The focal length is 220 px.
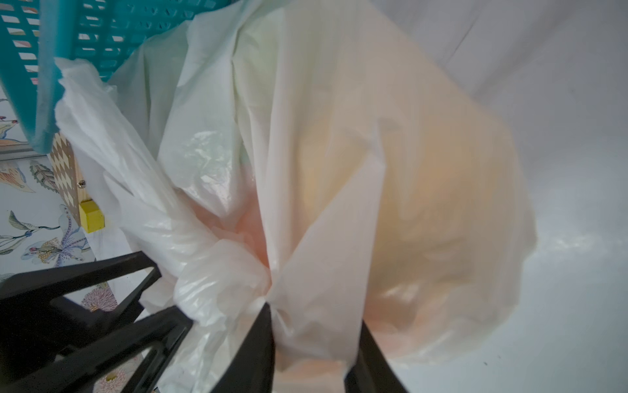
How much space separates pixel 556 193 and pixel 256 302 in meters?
0.147

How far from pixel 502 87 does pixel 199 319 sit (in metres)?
0.177

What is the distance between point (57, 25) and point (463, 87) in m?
0.177

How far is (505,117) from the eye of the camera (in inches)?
3.97

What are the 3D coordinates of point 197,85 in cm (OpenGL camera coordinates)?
(-4.3, 3.7, -8.7)

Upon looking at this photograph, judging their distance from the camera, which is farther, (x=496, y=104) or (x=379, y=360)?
(x=496, y=104)

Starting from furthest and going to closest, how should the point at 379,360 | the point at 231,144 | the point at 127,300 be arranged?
the point at 127,300, the point at 231,144, the point at 379,360

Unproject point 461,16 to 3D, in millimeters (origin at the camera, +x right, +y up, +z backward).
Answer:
(71, 72, -100)

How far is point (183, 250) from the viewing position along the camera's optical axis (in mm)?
106

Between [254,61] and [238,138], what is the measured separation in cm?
2.7

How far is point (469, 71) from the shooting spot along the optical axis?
103mm

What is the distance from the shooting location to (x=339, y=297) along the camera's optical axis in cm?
7.2

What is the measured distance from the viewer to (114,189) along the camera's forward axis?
104 millimetres

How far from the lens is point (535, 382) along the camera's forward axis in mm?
124

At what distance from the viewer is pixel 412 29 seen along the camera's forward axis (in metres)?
0.109

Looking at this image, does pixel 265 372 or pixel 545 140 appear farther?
pixel 545 140

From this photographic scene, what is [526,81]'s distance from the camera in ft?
0.310

